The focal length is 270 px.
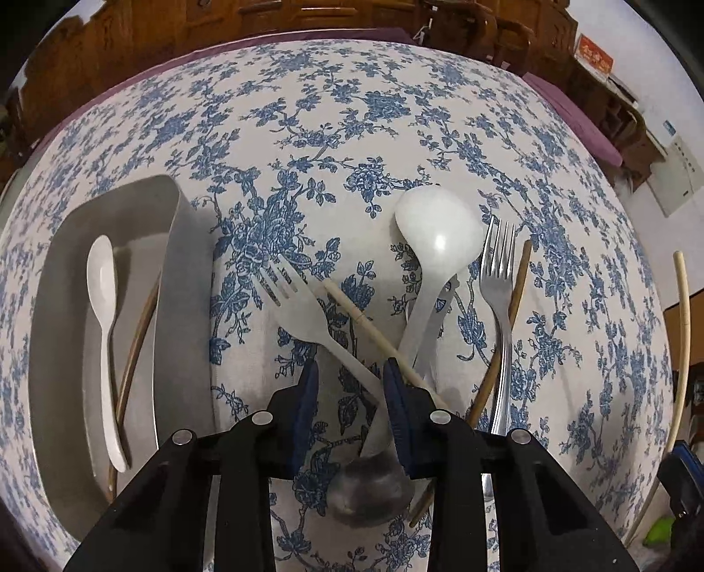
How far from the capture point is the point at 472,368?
142mm

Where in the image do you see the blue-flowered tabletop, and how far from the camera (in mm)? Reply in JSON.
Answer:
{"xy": [361, 115], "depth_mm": 213}

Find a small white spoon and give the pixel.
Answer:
[104,308]

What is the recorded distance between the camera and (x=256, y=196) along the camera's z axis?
0.171 m

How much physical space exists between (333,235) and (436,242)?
0.205 feet

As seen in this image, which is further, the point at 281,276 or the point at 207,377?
the point at 281,276

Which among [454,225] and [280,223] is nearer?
[454,225]

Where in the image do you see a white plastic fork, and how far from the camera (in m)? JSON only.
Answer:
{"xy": [299, 308], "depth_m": 0.145}

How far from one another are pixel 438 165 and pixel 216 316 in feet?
0.647

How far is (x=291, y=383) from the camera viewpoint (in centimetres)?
13.3

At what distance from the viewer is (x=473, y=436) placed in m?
0.068

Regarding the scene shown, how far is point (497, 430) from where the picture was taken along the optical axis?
5.08 inches

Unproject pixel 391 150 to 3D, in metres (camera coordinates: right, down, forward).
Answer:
(0.032, -0.122, 0.196)

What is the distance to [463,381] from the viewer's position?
139 mm

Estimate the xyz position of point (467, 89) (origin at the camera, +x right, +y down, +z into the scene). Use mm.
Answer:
(159, -290, 264)

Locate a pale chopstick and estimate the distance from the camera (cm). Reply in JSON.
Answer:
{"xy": [365, 321], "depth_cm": 14.5}

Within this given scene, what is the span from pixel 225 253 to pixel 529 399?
21.4 cm

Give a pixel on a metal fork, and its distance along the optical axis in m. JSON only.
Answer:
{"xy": [500, 273], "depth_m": 0.164}

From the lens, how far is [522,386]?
139 millimetres

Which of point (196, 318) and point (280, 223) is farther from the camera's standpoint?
point (280, 223)

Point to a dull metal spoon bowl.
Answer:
[370,493]

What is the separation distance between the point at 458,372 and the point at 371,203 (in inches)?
4.72

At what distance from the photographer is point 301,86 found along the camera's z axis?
0.230 m
